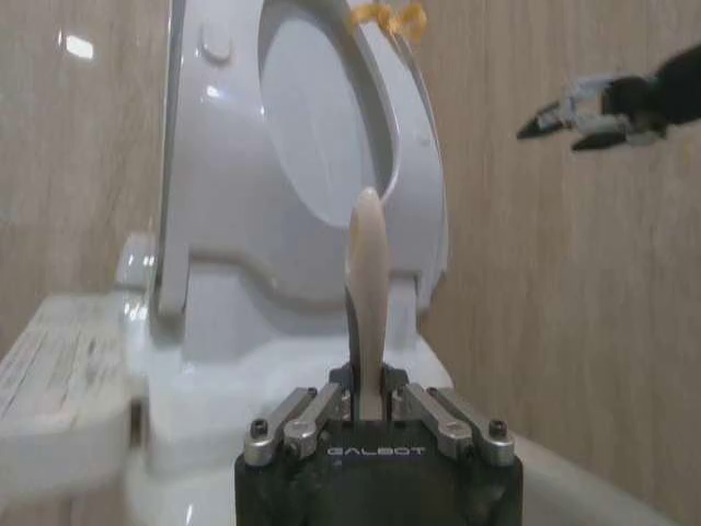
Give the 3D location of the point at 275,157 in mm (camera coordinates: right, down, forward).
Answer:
(-86, -90, 384)

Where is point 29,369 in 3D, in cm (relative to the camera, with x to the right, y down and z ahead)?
(-19.6, 4.6, 21.2)

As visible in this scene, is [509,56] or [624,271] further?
[509,56]

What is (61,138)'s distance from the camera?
0.586m

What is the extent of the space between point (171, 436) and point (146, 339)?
3.56 inches

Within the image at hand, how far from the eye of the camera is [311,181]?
19.69 inches

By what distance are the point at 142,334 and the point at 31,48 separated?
0.477 meters

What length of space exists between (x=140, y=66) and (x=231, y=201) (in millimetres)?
447

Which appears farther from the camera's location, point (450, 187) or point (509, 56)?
point (450, 187)

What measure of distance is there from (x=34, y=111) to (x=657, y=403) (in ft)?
3.429

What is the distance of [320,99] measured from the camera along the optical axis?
53.0cm

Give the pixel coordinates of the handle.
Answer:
(367,273)

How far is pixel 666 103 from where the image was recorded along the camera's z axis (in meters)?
0.314

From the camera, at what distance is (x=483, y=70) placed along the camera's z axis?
839 mm

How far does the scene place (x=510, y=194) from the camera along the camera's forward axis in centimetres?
77.0

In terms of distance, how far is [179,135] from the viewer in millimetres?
332

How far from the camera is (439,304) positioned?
3.012ft
